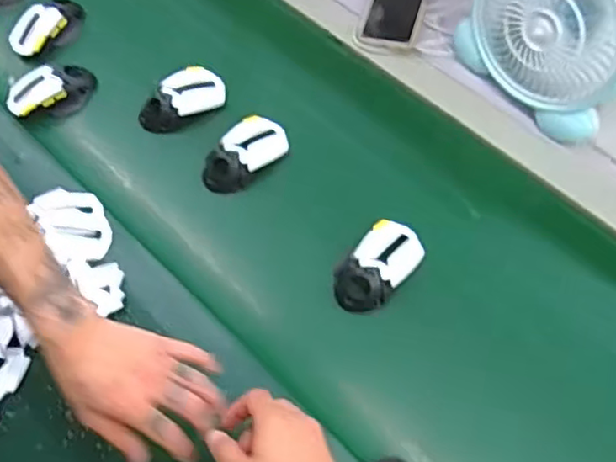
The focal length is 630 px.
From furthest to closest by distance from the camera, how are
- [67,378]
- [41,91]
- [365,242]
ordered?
[41,91]
[365,242]
[67,378]

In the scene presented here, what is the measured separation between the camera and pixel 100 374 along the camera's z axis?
0.536 metres

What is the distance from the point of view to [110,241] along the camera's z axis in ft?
2.536

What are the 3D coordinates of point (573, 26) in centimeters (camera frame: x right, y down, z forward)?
(29.5, -22.8, 71.9)

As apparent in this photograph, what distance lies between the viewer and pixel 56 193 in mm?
786

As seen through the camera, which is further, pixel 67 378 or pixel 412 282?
pixel 412 282

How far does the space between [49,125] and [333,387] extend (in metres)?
0.525

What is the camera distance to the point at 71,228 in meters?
0.767

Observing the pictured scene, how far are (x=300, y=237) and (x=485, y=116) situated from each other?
32.2 centimetres

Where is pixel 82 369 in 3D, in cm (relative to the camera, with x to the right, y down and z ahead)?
(-19.4, 11.9, 53.4)

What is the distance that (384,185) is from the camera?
0.787 m

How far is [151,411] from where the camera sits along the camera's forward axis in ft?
1.766

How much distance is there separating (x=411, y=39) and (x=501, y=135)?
184 millimetres

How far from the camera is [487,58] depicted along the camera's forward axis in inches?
32.99

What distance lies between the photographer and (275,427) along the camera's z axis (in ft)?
1.537

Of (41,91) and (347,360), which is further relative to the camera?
(41,91)

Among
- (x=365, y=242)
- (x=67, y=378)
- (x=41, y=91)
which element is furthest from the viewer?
(x=41, y=91)

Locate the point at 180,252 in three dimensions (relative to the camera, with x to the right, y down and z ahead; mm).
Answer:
(-160, 27, 783)

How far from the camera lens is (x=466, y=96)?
89.2 centimetres

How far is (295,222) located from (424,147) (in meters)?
0.186

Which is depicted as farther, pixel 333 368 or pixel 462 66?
pixel 462 66

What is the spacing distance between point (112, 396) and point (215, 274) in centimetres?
26.4

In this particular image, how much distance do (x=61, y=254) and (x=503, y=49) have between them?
60.5 centimetres
